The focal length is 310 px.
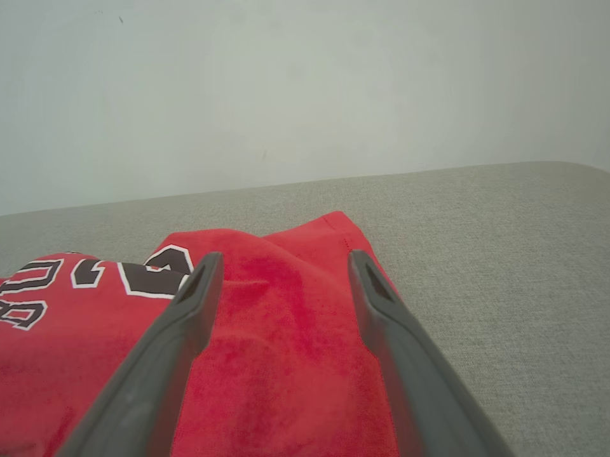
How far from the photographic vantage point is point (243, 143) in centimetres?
58.2

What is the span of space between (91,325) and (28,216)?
0.401m

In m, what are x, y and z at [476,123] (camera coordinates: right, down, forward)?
(0.292, -0.178, 0.545)

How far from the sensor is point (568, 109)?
52.4 centimetres

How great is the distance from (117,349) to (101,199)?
60.2 cm

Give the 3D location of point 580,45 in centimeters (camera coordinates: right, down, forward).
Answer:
(42.0, -28.0, 48.1)

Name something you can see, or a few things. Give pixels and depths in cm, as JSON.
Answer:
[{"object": "plain red hem", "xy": [328, 235], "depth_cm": 25.9}]

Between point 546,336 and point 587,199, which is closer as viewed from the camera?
point 546,336

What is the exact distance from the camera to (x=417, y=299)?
211 millimetres

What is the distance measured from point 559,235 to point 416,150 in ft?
1.129

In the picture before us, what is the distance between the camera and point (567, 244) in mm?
248

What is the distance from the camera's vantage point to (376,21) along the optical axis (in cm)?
48.7

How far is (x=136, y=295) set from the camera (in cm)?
17.2

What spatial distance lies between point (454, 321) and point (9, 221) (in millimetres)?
572

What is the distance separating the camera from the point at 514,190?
340 mm

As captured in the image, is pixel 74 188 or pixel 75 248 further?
pixel 74 188

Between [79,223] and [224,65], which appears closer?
[79,223]

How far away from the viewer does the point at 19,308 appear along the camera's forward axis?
0.582 feet
